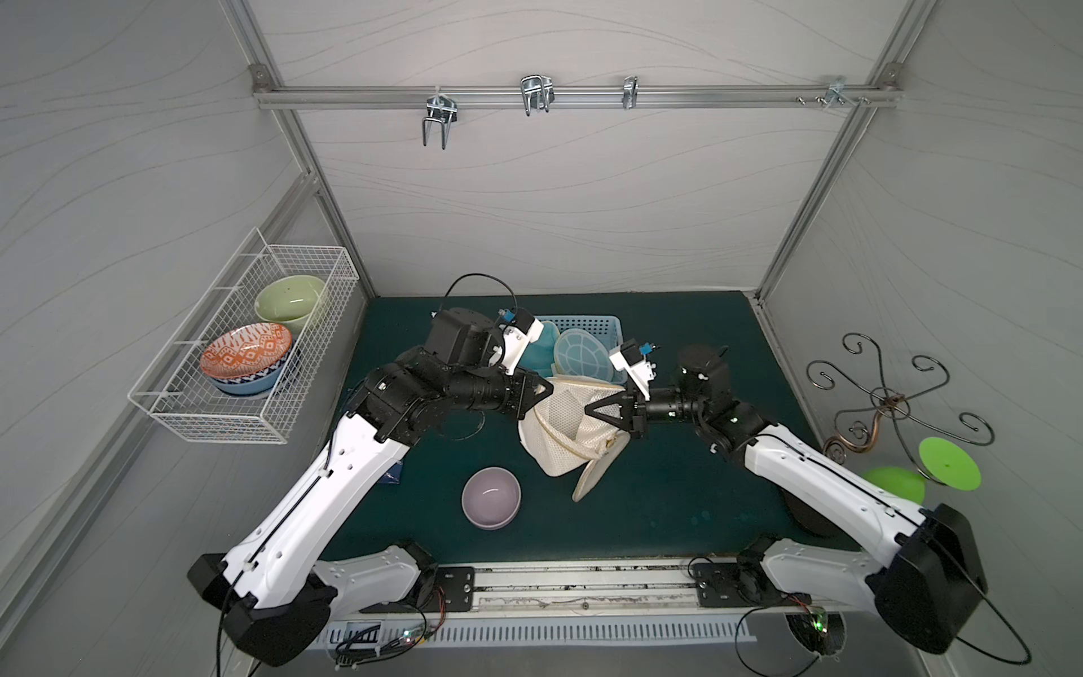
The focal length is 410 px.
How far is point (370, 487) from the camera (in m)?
0.440
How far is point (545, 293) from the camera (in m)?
1.221
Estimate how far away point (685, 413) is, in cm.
63.5
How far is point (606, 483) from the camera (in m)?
0.835
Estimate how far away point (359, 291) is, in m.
1.216
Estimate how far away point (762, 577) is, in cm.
65.2
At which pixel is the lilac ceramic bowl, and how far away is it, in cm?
(491, 495), 84.8 cm
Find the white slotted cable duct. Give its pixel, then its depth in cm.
(509, 631), 71.5 cm
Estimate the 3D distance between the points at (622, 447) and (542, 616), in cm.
32.8
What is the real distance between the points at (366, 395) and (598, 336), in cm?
75.0
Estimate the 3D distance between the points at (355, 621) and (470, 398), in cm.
54.1
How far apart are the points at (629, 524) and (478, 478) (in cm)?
31.7
